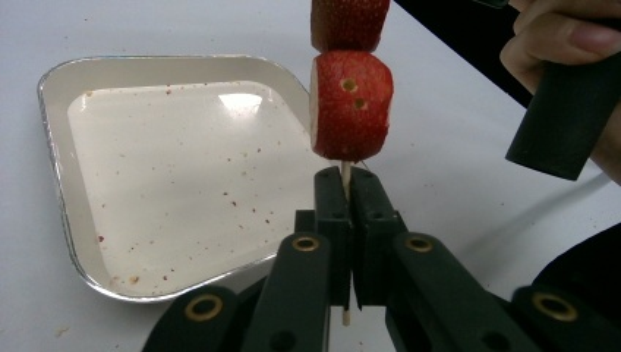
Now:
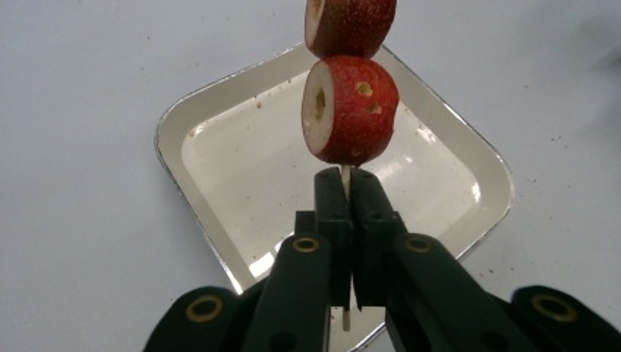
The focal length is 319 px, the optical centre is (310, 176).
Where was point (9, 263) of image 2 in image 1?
out of view
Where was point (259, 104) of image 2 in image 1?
[169, 92]
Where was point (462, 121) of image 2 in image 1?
hidden
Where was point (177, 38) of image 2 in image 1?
[113, 29]
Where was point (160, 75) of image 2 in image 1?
[81, 47]
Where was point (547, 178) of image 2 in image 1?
[419, 212]
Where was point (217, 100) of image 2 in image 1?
[127, 74]
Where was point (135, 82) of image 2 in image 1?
[51, 45]
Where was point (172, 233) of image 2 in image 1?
[19, 171]
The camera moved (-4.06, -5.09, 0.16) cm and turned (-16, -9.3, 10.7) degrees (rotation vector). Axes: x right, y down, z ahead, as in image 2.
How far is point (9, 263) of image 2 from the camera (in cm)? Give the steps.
Match in image 1: out of view, so can't triangulate
Depth ≈ 14.6 cm
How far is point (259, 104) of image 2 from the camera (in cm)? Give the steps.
Match in image 1: (169, 92)
Lens distortion: small
Without the rotation = (169, 92) rotated by (16, 9.3, -10.7) degrees = (194, 22)
Disparity in y = 22 - 104 = -82 px
Pixels from centre = 22 - 176 = -154 px
Depth = (focal length · move down - pixels from centre · move ahead) / disparity = (319 · (-5.09) - (-154) · 0.16) / (-82) = (-1623.71 - (-24.64)) / (-82) = -1599.07 / (-82) = 19.5 cm
